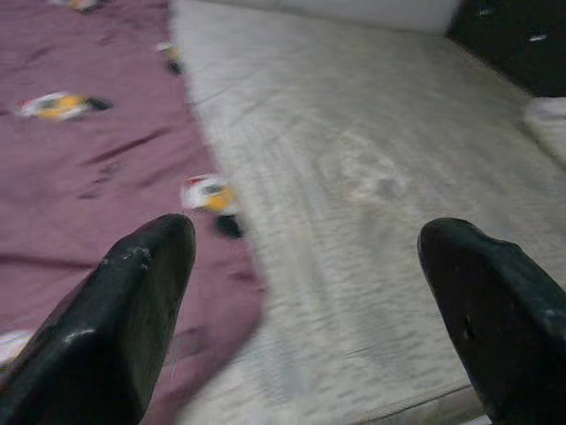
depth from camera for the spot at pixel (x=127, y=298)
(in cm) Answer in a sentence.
From where the picture was taken, the spot at pixel (x=127, y=298) is about 6.2 cm away.
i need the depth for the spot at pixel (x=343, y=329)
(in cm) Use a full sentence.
The distance from the camera to the spot at pixel (x=343, y=329) comes out to 46.6 cm.
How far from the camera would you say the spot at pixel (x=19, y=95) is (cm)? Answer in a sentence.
The spot at pixel (x=19, y=95) has a depth from the camera of 62.5 cm.
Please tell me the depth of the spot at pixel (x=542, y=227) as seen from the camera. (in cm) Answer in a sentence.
From where the picture was taken, the spot at pixel (x=542, y=227) is about 72.9 cm away.
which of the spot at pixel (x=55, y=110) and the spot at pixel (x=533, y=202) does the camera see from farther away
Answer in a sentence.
From the camera's viewpoint, the farther of the spot at pixel (x=55, y=110) and the spot at pixel (x=533, y=202) is the spot at pixel (x=533, y=202).
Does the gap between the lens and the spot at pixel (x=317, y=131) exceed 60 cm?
yes
